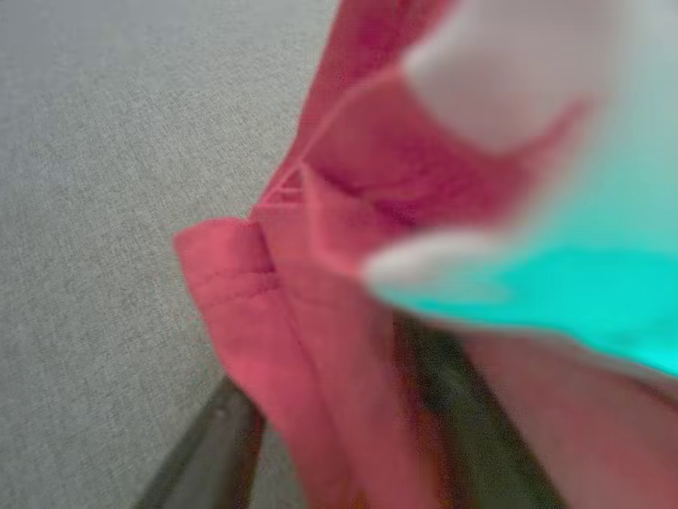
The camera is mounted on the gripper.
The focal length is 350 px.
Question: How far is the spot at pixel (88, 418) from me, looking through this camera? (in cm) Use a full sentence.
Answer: The spot at pixel (88, 418) sits 11.4 cm from the camera.

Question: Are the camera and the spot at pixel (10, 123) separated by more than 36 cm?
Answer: No

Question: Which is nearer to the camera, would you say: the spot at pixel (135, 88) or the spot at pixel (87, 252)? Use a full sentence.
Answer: For the spot at pixel (135, 88) versus the spot at pixel (87, 252), closer to the camera is the spot at pixel (87, 252).

